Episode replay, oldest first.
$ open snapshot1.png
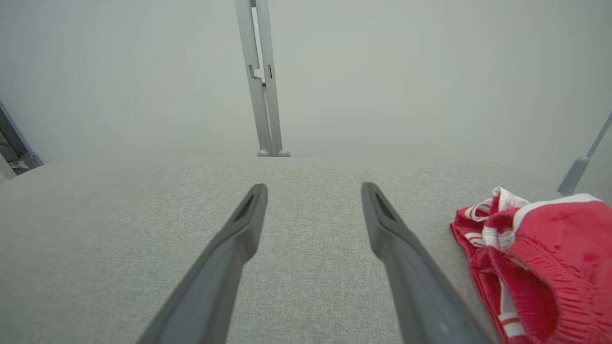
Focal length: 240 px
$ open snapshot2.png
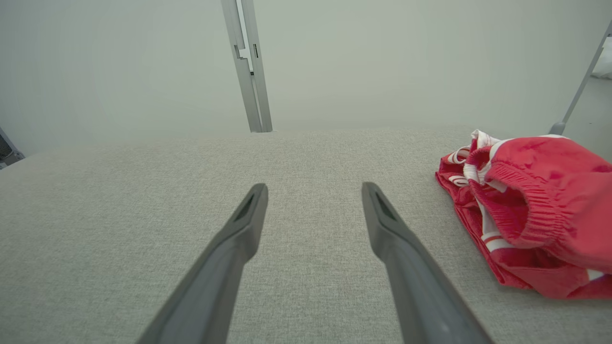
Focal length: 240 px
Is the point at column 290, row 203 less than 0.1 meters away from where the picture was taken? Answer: no
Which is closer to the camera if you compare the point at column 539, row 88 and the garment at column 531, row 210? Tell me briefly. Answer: The garment at column 531, row 210, it seems.
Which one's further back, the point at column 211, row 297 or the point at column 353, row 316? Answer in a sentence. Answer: I think the point at column 353, row 316.
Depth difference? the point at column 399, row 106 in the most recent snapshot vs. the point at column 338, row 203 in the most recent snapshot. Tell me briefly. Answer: Approximately 0.452 meters.
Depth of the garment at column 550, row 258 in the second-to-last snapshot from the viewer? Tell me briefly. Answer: 0.142 meters or so.
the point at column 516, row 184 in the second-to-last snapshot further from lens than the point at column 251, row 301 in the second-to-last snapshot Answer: yes
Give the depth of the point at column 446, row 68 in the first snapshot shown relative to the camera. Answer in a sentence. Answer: I'd estimate 0.599 meters.
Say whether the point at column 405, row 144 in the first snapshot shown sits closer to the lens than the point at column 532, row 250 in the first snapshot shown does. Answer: no
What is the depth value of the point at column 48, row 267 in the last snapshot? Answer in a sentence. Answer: Its depth is about 0.225 meters.
